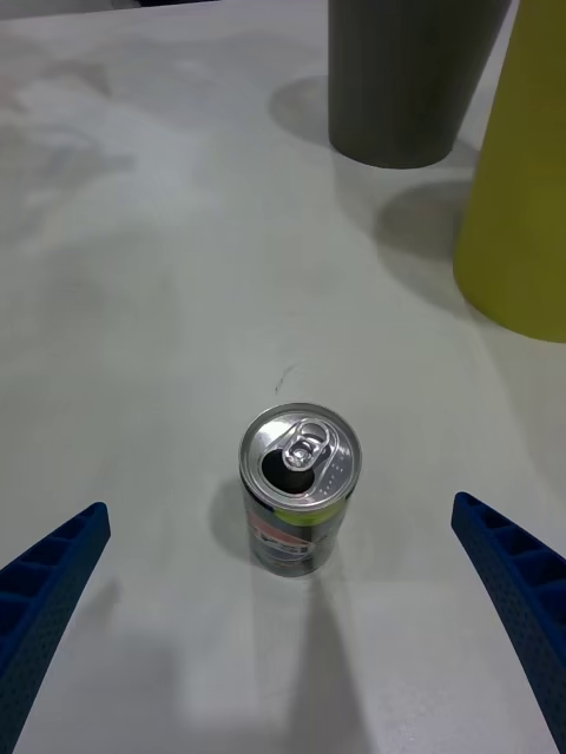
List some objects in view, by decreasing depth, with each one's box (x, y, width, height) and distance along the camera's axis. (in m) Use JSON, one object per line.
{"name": "dark gray cup", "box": [329, 0, 182, 168], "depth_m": 0.448}
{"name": "yellow-green cup", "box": [454, 0, 112, 342], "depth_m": 0.342}
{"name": "silver soda can", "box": [239, 403, 122, 173], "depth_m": 0.194}

